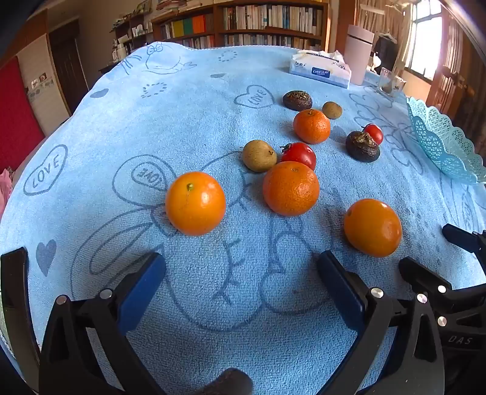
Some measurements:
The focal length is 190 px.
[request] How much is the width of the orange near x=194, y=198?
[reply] 3.5 centimeters.
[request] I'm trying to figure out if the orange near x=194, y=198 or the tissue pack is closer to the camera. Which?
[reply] The orange.
